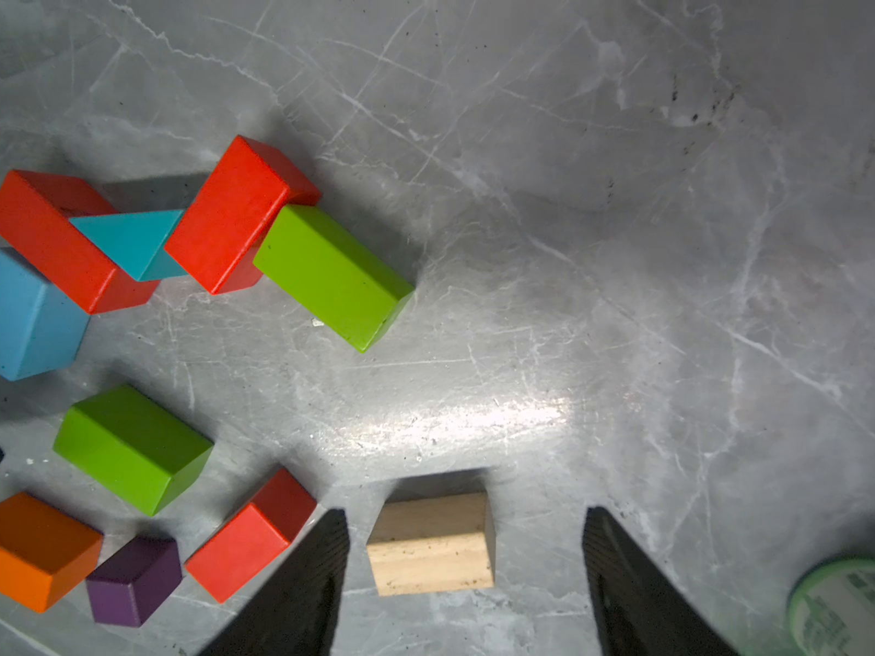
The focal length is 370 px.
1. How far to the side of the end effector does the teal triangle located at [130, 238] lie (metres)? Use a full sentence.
The TCP must translate sideways to align with the teal triangle located at [130, 238], by 0.142 meters to the left.
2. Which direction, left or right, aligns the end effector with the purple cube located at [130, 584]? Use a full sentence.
In the photo, the purple cube located at [130, 584] is found to the left of the gripper.
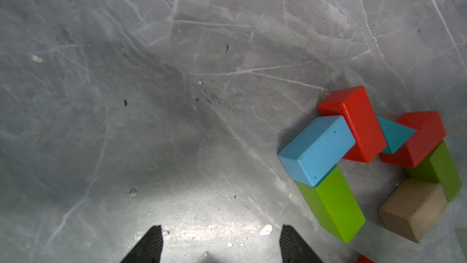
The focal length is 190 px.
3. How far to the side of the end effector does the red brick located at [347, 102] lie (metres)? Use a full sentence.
The TCP must translate sideways to align with the red brick located at [347, 102], by 0.102 meters to the right.
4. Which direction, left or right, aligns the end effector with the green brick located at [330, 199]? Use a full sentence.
In the photo, the green brick located at [330, 199] is found to the right of the gripper.
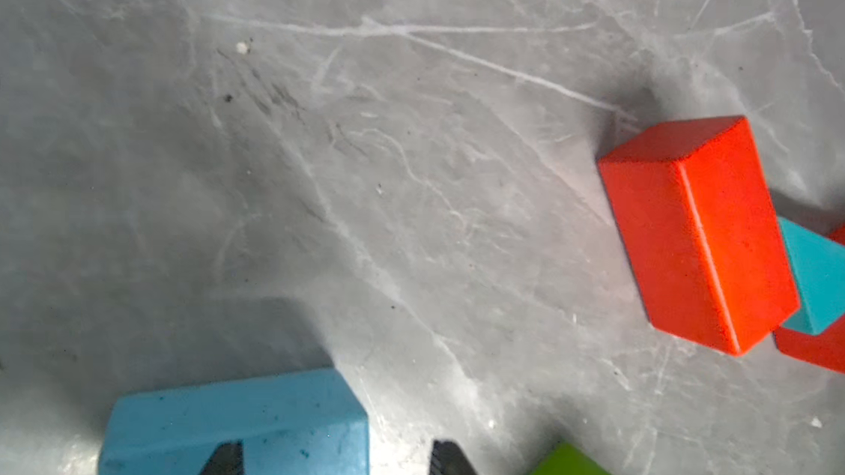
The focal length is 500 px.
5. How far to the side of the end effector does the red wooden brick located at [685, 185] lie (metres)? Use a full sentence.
The TCP must translate sideways to align with the red wooden brick located at [685, 185], by 0.092 meters to the right.
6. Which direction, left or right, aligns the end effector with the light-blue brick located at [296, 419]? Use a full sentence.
In the photo, the light-blue brick located at [296, 419] is found to the left of the gripper.
